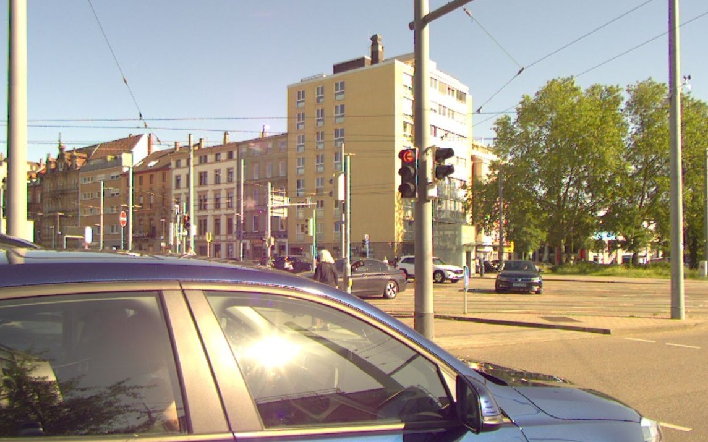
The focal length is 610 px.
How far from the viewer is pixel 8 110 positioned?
7.84 metres

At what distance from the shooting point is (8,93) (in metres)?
7.82

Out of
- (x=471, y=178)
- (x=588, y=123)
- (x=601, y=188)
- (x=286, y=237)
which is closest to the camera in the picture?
(x=588, y=123)

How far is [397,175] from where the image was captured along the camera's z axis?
1049cm

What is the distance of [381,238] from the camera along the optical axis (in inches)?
2743

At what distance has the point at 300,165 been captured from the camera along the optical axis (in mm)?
76716

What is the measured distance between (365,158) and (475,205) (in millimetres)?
13279

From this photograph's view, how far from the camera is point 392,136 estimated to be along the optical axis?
69570 millimetres

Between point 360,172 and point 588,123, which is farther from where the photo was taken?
point 360,172

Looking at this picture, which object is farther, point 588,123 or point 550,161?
point 550,161

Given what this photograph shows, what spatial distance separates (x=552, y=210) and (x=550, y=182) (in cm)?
723

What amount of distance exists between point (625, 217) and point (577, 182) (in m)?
12.5

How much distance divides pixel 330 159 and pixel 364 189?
6.23 metres

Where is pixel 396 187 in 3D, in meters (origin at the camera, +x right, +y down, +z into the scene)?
(0.67, -0.54, 10.39)

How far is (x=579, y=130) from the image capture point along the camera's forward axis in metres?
60.8

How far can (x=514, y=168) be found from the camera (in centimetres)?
6697

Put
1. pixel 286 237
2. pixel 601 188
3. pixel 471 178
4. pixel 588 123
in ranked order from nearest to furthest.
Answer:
pixel 588 123, pixel 601 188, pixel 471 178, pixel 286 237

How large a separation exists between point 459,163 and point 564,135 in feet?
64.0

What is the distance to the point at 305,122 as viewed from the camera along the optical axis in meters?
76.2

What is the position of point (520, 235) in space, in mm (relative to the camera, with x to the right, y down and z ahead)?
(15973, 1391, 62290)

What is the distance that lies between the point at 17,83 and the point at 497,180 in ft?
197

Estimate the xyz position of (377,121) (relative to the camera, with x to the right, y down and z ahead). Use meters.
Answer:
(2.44, -10.77, 70.51)

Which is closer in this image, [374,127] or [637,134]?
[637,134]
